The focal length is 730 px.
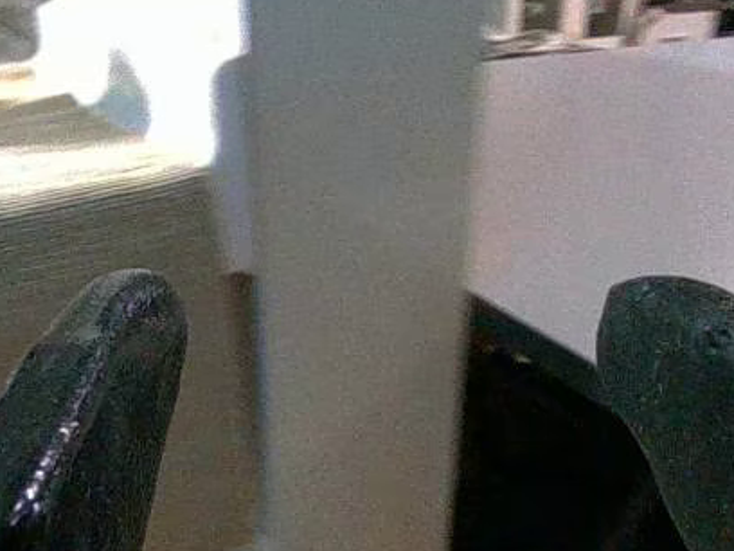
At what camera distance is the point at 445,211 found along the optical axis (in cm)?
28.6

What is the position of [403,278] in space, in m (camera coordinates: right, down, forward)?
(0.014, 0.001, 0.289)

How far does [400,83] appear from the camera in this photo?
250mm

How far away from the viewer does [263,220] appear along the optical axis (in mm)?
241

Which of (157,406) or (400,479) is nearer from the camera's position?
(157,406)

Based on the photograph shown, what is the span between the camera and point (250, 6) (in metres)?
0.210

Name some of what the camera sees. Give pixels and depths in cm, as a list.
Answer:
- white post (357,270): 27.3 cm

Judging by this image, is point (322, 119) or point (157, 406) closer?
point (157, 406)

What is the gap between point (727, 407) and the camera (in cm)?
7.6

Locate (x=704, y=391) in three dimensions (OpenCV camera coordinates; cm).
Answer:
(3.6, 1.2, 8.0)

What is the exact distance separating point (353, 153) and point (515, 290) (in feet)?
0.499

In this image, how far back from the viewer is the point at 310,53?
22.7 cm

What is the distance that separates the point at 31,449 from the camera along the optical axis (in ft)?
0.202

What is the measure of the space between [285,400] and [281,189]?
86 millimetres

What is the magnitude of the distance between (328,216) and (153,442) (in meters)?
0.175

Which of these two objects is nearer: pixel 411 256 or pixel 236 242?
pixel 236 242

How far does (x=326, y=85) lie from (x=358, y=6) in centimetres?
2.7

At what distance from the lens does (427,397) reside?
0.327 m
